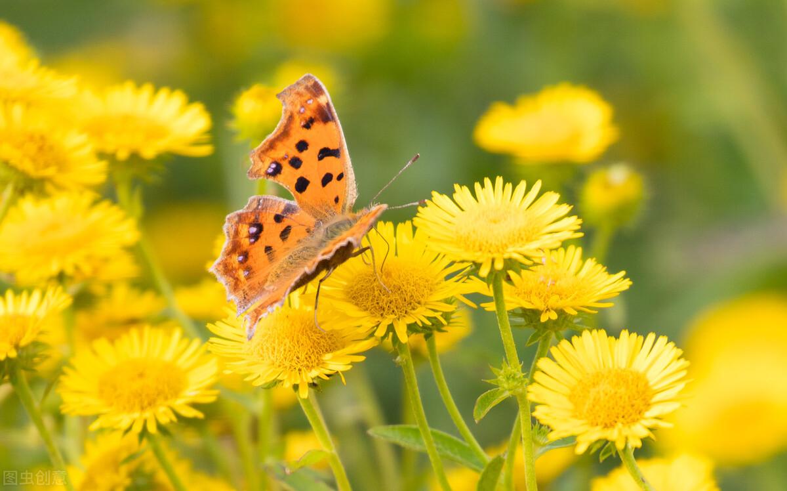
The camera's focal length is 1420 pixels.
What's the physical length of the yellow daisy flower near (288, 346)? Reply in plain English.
It measures roughly 0.029 m.
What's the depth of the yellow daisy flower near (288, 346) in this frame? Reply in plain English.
About 0.249 m from the camera.
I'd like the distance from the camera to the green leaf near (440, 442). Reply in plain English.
Roughly 0.250 m.
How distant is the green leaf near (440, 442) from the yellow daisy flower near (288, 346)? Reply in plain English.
Close to 0.032 m.
